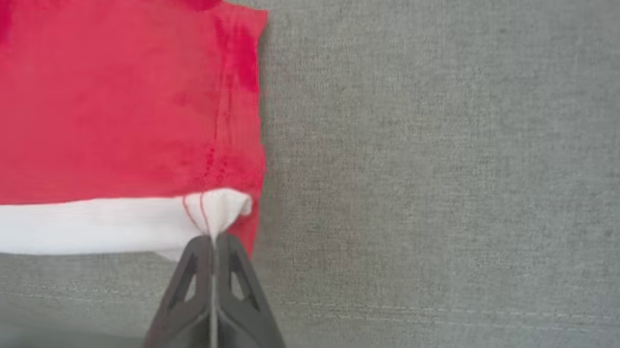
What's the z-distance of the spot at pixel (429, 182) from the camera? about 201 mm
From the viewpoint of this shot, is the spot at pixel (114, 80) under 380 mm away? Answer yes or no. yes
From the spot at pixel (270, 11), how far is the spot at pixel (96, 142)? about 109 mm
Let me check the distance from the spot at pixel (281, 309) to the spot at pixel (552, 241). about 122 mm
